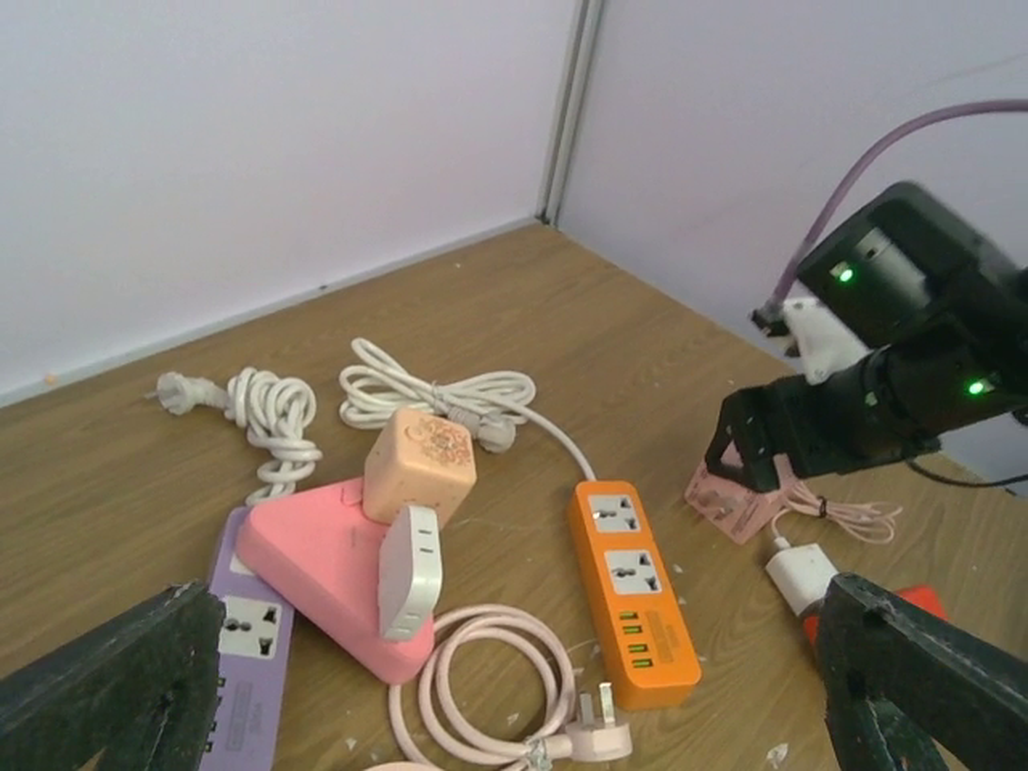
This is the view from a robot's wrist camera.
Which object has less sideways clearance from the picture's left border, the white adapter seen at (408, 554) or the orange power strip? the white adapter
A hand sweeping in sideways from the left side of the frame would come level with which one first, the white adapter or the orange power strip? the white adapter
